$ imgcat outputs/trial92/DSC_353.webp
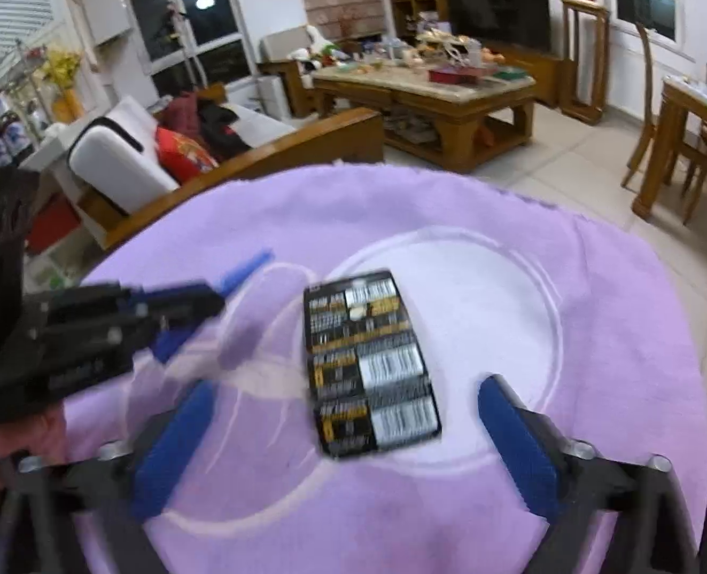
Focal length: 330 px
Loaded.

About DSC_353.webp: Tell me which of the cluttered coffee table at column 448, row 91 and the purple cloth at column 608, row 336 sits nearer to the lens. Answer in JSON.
{"answer": "purple cloth"}
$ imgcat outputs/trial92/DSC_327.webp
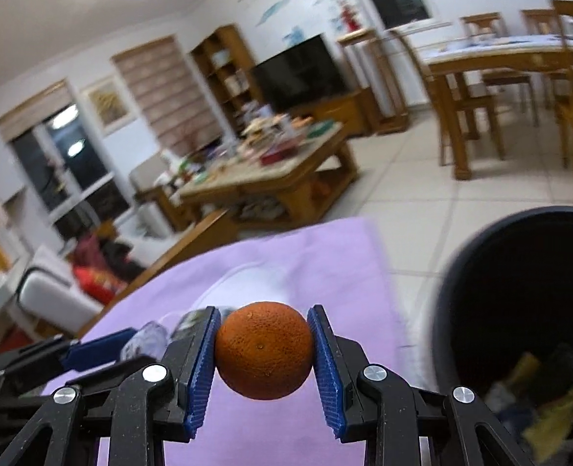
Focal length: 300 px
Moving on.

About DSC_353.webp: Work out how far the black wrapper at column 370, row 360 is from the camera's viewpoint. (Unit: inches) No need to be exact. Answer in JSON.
{"answer_in": 7}
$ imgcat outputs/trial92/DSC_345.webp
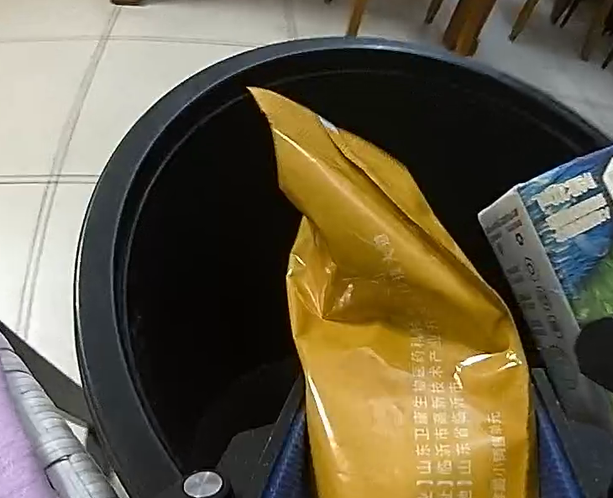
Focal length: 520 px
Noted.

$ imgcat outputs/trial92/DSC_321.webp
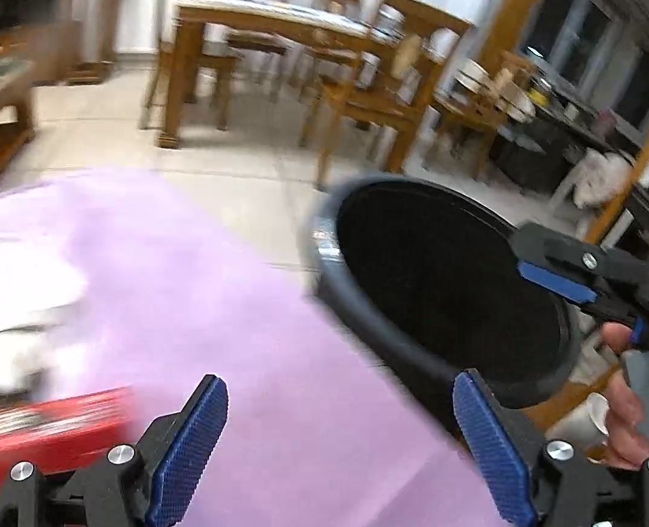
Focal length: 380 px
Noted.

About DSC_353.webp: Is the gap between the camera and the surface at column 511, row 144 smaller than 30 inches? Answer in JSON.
{"answer": false}
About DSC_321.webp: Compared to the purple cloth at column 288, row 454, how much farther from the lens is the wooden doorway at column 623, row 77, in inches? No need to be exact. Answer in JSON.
{"answer_in": 124}
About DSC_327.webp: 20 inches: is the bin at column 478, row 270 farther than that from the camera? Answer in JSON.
{"answer": false}
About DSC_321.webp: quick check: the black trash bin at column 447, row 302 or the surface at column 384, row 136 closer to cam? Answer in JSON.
{"answer": "black trash bin at column 447, row 302"}
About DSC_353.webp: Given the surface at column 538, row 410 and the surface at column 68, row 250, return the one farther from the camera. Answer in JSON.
{"answer": "surface at column 68, row 250"}
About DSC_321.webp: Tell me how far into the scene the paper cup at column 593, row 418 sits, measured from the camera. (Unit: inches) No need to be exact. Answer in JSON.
{"answer_in": 17}
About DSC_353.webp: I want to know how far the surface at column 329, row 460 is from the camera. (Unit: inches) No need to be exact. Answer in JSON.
{"answer_in": 6}
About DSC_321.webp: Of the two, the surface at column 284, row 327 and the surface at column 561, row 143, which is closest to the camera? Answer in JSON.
{"answer": "surface at column 284, row 327"}
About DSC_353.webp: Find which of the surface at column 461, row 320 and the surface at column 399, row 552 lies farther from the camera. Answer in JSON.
{"answer": "surface at column 461, row 320"}
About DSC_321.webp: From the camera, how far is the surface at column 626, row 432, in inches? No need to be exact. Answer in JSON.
{"answer_in": 5}
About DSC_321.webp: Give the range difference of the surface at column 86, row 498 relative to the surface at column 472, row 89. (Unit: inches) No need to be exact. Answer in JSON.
{"answer_in": -104}
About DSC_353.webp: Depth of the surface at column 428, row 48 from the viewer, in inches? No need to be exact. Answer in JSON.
{"answer_in": 67}
